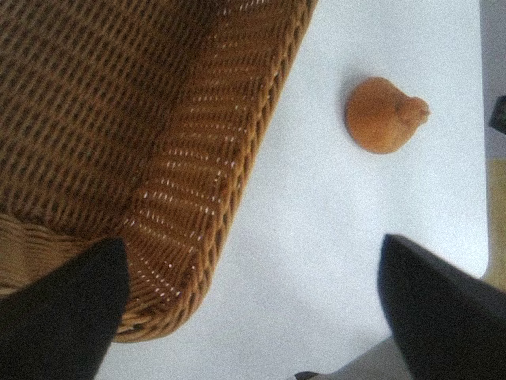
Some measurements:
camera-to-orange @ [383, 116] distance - 421 mm
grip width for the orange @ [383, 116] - 81 mm
